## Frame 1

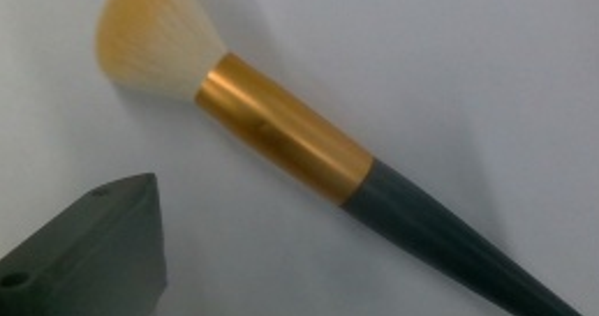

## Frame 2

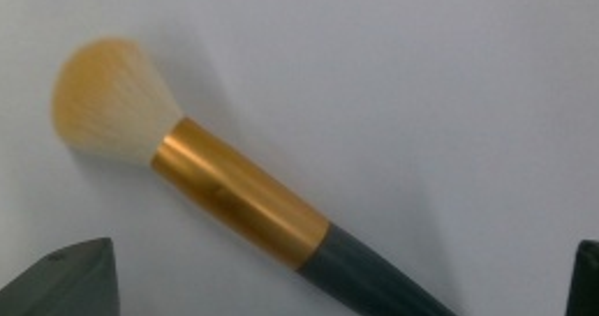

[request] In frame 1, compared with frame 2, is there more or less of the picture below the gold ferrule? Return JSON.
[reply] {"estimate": "more"}
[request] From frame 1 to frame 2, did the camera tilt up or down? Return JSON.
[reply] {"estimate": "up"}
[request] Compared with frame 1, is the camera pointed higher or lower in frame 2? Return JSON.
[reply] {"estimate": "higher"}
